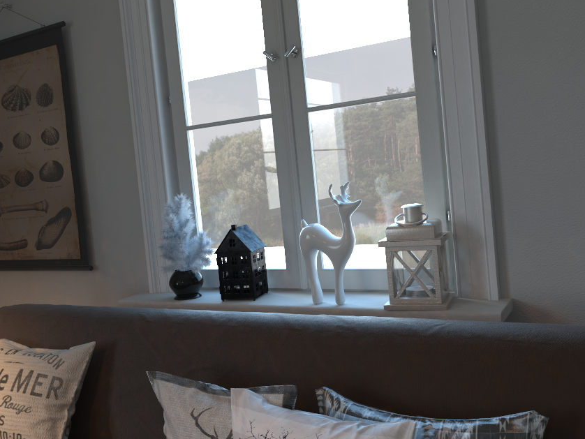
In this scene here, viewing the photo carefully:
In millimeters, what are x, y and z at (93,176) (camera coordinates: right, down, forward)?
(-907, -197, 2789)

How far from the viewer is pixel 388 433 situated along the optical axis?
1.30 meters

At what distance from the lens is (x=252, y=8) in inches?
92.6

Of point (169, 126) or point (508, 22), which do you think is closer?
point (508, 22)

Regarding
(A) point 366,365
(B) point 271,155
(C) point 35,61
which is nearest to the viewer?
(A) point 366,365

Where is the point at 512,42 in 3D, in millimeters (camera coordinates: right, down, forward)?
(667, -536, 1889)

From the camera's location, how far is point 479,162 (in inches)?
76.4

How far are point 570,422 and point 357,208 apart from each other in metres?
1.08

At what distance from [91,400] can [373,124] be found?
1.32 m

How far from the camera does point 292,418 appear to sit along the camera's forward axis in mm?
1389

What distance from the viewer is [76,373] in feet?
6.29

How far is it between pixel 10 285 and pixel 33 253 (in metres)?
0.30

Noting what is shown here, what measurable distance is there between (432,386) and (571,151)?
85 cm

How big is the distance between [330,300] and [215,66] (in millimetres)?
1040

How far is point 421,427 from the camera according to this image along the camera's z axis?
1.35 meters

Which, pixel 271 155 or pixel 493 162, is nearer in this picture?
pixel 493 162

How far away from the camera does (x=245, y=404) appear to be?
1.46 metres

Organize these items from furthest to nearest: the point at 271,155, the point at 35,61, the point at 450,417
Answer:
the point at 35,61
the point at 271,155
the point at 450,417

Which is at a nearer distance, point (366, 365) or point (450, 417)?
point (450, 417)

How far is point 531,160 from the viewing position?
75.0 inches

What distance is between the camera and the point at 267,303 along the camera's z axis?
2212 millimetres

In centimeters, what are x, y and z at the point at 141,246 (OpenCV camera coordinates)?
(-66, 12, 270)

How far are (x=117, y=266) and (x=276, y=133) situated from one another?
998 millimetres
